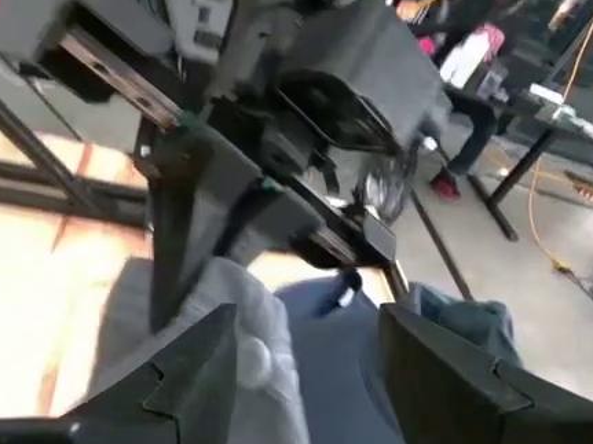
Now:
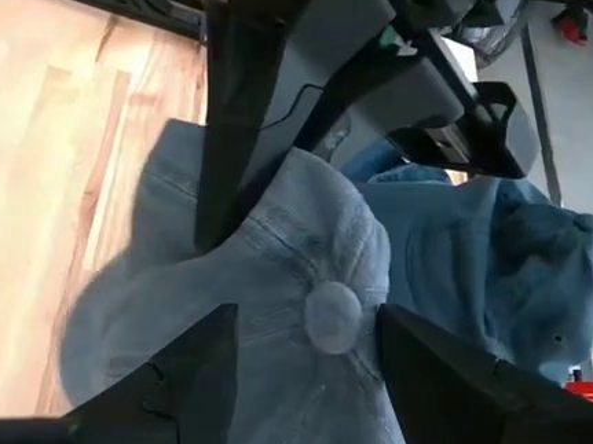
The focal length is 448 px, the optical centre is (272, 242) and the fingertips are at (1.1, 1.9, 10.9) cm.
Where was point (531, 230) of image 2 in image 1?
[456, 324]
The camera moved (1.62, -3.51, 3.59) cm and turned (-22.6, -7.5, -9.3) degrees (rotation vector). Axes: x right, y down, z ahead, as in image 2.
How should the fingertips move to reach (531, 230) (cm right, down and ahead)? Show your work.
Match in image 1: (456, 324)
Lens distortion: small
With the camera's turn undone = (456, 324) rotated by (22.6, 7.5, 9.3) degrees = (525, 181)
Parallax in y = 181 − 230 = -49 px
Pixels from centre = 181 − 242 = -61 px
Depth = (focal length × move down − pixels from centre × move ahead) / parallax = (448 × (-3.51) − (-61) × 3.59) / (-49) = (-1572.48 − (-218.99)) / (-49) = -1353.49 / (-49) = 27.6 cm
Right of the camera ≈ 16.1 cm
Down from the camera ≈ -0.8 cm
Offset = (right, down, depth) − fingertips = (16.1, -0.8, 27.6) − (1.1, 1.9, 10.9) = (15.0, -2.7, 16.7) cm
Is that point where the fingertips would close? no
